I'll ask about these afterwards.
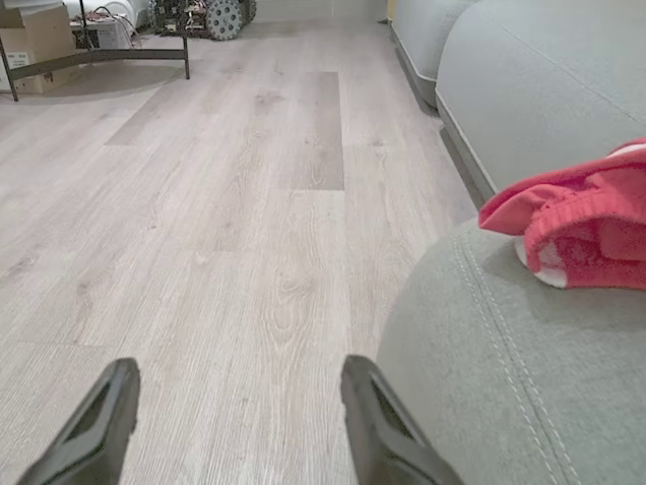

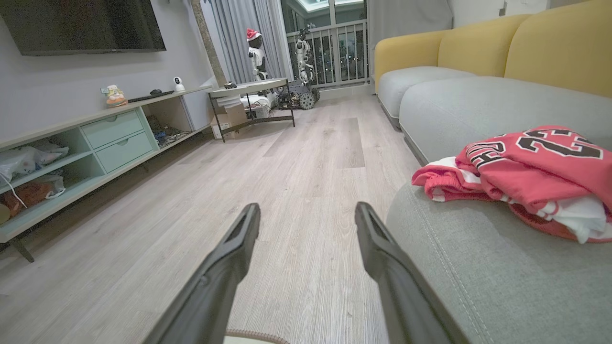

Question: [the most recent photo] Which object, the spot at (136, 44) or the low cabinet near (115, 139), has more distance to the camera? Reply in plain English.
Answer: In terms of distance to the camera, between the spot at (136, 44) and the low cabinet near (115, 139) the larger belongs to the spot at (136, 44).

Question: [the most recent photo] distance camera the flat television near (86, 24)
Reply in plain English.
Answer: The flat television near (86, 24) is at a depth of 1.65 m.

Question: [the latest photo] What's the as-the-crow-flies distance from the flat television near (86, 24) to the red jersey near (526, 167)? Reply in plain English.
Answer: Measured point to point, the flat television near (86, 24) and the red jersey near (526, 167) are 2.54 m apart.

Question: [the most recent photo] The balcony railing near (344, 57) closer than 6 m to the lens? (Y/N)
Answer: Y

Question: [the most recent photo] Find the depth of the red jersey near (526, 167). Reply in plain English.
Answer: The camera sees the red jersey near (526, 167) at a depth of 0.28 m.

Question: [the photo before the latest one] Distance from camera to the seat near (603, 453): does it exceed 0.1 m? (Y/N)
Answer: Y

